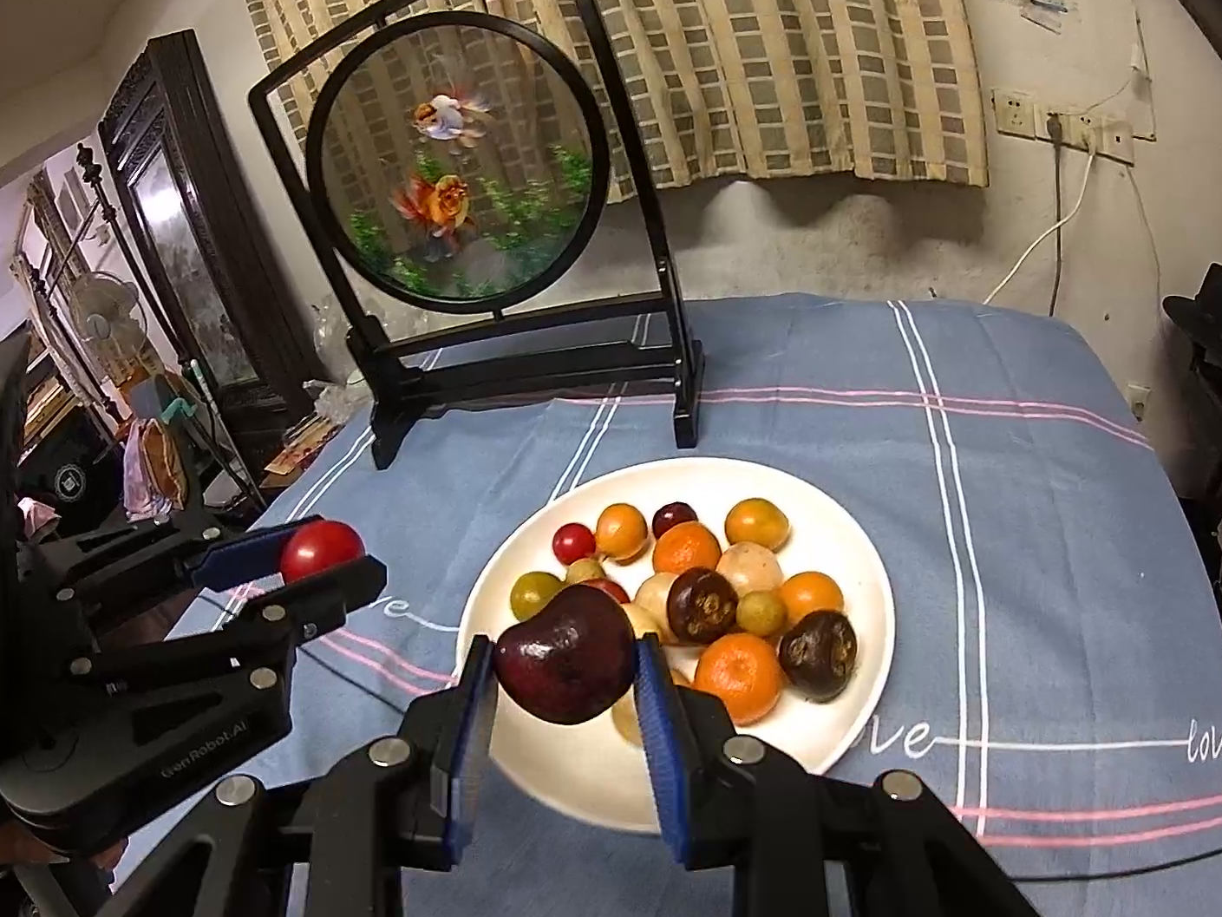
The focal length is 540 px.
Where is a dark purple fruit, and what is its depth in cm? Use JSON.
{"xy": [565, 665], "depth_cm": 11.5}
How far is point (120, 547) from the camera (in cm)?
13.7
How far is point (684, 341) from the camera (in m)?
0.445
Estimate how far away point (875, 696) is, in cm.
21.6
